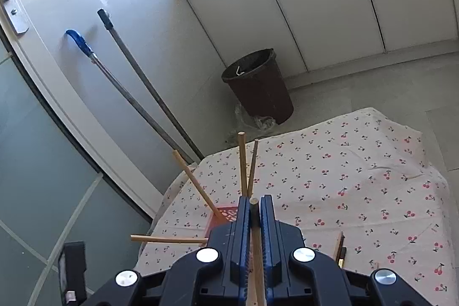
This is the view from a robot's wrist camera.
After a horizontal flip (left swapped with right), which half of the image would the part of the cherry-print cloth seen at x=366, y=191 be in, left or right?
left
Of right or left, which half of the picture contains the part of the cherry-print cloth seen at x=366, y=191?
right
